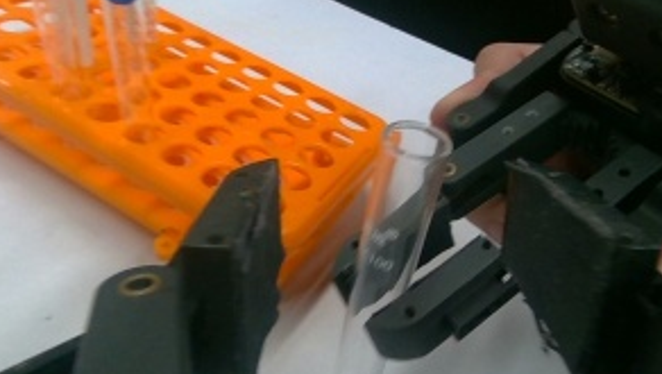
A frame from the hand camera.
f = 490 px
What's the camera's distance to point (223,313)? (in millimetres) approximately 75 millimetres
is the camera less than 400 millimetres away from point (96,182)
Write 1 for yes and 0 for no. 1
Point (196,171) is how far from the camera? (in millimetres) approximately 217 millimetres
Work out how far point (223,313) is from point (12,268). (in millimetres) approximately 189 millimetres
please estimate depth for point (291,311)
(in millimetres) approximately 232 millimetres
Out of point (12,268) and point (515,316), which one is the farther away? point (515,316)
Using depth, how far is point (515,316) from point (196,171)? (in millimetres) approximately 180 millimetres
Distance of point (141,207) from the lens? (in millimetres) approximately 232 millimetres
